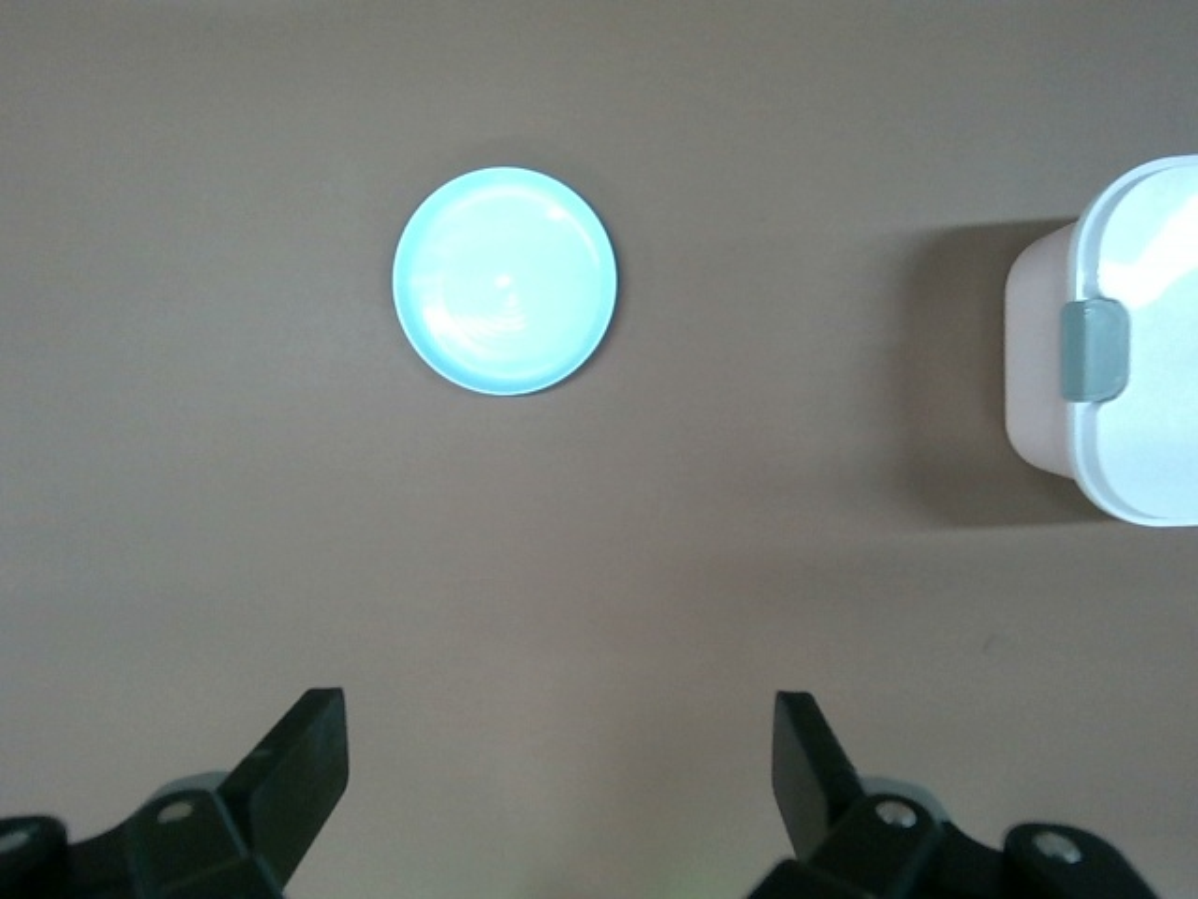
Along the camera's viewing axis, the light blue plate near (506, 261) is 60.8 centimeters out.
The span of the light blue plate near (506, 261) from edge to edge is 18.5 centimeters.
